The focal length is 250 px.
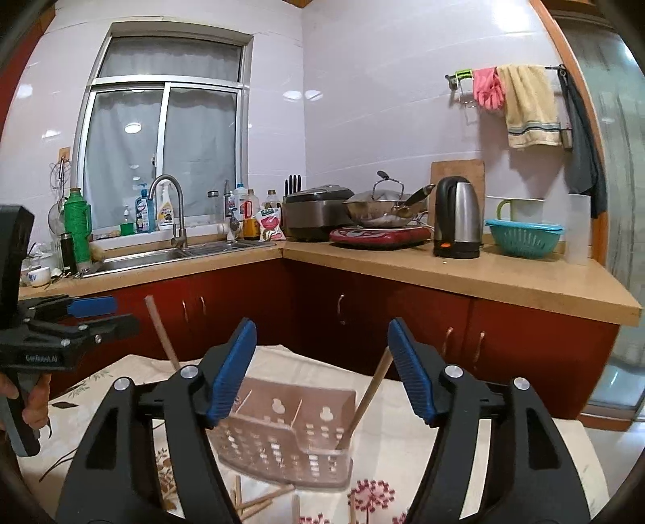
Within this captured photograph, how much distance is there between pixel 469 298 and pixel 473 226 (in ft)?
0.840

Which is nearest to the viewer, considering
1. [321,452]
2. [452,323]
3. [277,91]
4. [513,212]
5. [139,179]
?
[321,452]

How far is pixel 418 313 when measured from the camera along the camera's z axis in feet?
1.831

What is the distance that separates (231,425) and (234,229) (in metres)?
1.194

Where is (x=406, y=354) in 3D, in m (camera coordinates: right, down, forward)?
(0.034, 0.038, 0.092)

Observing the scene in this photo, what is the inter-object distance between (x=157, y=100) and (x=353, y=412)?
1.818m

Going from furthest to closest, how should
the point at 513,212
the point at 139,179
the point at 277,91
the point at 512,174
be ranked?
the point at 277,91 → the point at 139,179 → the point at 512,174 → the point at 513,212

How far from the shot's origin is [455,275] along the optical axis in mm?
473

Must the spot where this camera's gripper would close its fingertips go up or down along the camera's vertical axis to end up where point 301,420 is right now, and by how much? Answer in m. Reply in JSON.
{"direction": "down", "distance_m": 0.156}

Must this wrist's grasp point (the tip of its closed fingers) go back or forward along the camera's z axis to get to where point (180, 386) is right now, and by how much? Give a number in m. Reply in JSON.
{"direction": "back", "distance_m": 0.063}

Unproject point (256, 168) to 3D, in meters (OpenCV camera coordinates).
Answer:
(-0.423, -0.577, 1.455)

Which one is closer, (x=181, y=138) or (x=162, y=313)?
(x=162, y=313)

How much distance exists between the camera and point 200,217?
1.382 meters

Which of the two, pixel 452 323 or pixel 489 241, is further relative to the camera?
pixel 489 241

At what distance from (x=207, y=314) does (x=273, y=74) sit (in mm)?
1644

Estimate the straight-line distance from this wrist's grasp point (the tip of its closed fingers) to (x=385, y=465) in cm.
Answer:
28.4

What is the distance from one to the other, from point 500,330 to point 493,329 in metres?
0.017

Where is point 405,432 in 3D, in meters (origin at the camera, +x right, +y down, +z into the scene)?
(0.129, 0.272, 0.307)

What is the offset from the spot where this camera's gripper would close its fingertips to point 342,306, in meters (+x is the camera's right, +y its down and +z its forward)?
(0.059, 0.110, 0.640)

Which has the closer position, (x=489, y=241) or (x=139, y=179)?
(x=489, y=241)

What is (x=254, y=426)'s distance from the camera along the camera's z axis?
192mm

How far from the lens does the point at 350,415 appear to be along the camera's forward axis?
22.7 cm

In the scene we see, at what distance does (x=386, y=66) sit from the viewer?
1.038 meters

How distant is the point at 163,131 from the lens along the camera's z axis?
1107mm

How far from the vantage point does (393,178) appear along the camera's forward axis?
118.3 cm

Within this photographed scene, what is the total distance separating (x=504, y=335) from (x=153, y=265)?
1.027 m

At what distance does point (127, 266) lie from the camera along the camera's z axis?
68.1 centimetres
